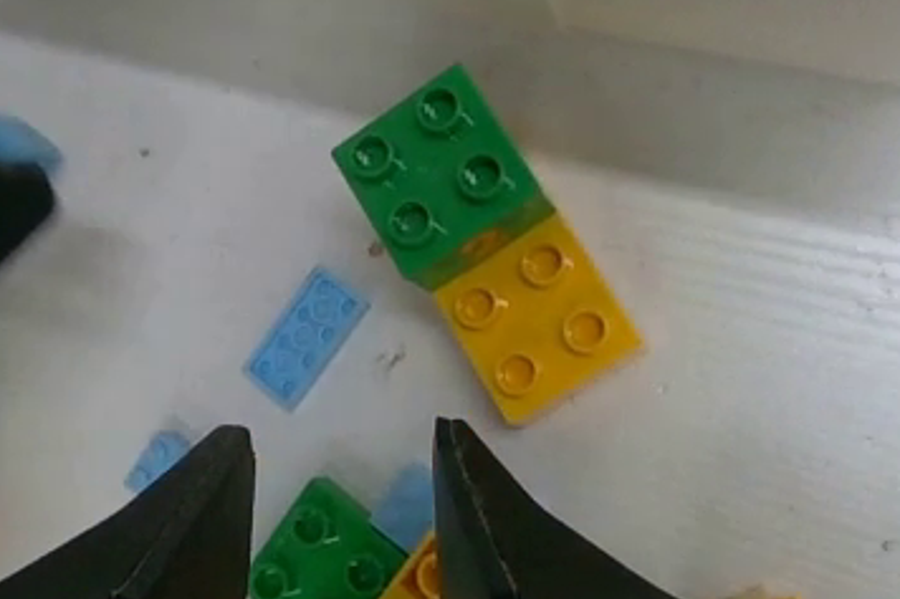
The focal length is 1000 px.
> To get the small blue brick at (302, 344) centred in the shot as soon as possible, should the camera turn left or right?
left
> If you pan a magnifier upward starting at the photo's bottom edge, which of the small blue brick at (302, 344) or the green brick at (436, 170) does it pass over first?
the small blue brick
> Between saying the small blue brick at (302, 344) is on the photo's right and saying it is on the photo's left, which is accurate, the second or the first?
the second
